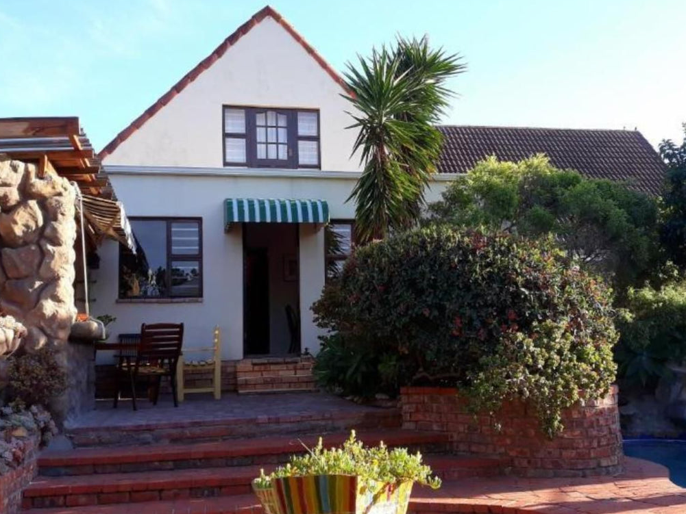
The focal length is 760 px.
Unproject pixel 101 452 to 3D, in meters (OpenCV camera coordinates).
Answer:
(-2.54, 2.07, 8.24)

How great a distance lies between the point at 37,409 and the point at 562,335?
19.0 feet

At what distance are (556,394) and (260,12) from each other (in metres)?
11.7

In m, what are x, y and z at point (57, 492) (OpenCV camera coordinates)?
(-2.67, 2.21, 7.32)

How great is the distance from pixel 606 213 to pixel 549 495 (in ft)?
21.6

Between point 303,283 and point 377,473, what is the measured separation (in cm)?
1301

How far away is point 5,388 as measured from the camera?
862cm

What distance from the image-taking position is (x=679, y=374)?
13.0m

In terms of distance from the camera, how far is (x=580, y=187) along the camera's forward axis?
12577 mm

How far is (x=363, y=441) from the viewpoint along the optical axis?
875 centimetres

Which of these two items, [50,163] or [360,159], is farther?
[360,159]

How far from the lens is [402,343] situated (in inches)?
352

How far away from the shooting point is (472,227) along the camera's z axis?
1048 centimetres

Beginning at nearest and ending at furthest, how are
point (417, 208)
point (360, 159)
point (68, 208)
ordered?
point (68, 208) → point (417, 208) → point (360, 159)

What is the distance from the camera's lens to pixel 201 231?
15574 mm

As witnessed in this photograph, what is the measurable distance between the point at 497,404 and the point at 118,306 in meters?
9.47

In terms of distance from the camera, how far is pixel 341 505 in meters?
2.72

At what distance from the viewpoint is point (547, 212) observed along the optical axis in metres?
12.4

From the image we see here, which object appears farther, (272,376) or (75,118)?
(272,376)

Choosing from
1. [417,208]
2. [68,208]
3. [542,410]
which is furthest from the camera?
[417,208]

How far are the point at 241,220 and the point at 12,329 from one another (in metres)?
6.69

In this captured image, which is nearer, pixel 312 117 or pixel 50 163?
pixel 50 163

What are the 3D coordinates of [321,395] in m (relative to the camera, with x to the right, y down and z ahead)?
(-0.34, 2.19, 12.12)
